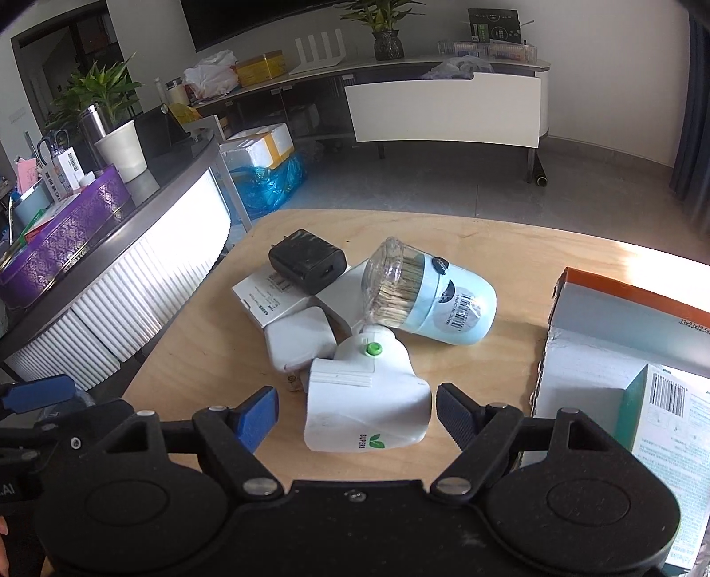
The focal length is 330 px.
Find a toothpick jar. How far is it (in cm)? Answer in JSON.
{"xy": [426, 295], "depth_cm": 16.5}
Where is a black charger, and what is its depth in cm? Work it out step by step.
Pixel: (307, 260)
Endpoints: (291, 283), (323, 239)
Size in the image = √((323 − 291)² + (283 − 239)²) = 54 px
Actual size ≈ 3.6 cm
Distance = focal length × actual size / size in the image = 330 × 3.6 / 54 = 22.0 cm
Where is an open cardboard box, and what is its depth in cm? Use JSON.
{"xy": [621, 351], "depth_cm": 16.1}
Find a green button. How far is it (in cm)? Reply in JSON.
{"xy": [374, 348], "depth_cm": 15.6}
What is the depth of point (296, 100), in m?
1.149
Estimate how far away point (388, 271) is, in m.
0.165
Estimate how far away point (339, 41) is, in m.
1.043
